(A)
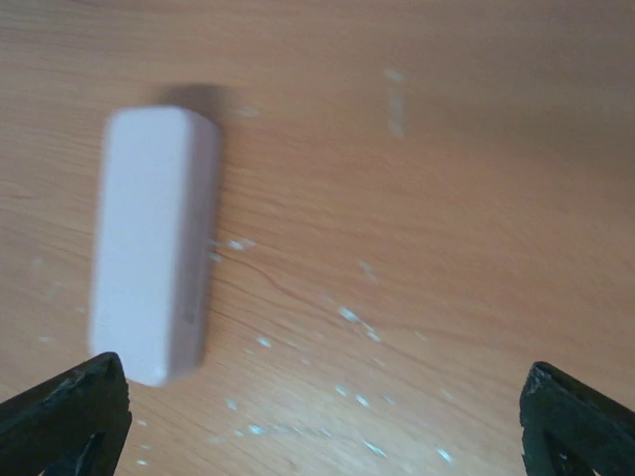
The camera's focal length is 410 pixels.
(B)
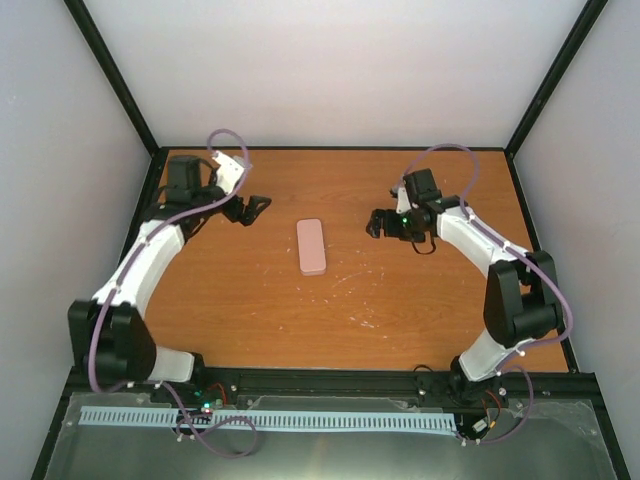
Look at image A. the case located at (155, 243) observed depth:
234 mm.
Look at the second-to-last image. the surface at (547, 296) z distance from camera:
172 mm.
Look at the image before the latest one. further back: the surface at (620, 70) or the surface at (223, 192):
The surface at (223, 192).
